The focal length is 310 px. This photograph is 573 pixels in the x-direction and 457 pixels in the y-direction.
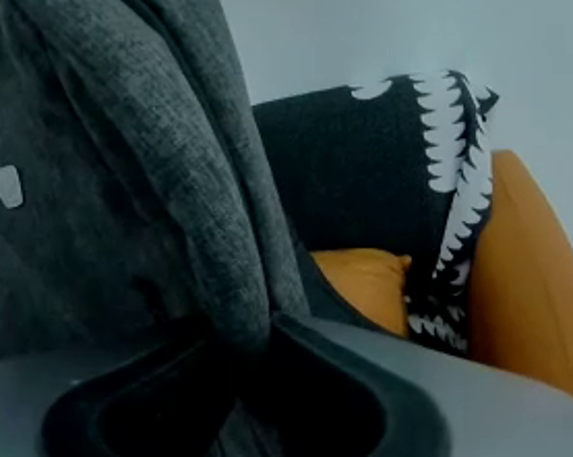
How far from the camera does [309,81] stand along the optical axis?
13.79 inches

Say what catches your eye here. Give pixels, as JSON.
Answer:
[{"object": "sofa", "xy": [549, 286]}]

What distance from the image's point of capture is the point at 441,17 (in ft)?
0.883

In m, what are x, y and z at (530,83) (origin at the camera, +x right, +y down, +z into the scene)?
(0.298, -0.157, 0.302)

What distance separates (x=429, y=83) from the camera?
1.006 feet

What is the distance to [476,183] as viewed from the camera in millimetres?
314

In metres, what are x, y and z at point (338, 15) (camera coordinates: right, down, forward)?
(0.062, -0.225, 0.286)

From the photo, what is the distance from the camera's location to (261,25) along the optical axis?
1.000 feet

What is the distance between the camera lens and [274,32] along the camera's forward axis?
309mm

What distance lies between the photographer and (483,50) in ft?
0.943

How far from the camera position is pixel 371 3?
0.271m
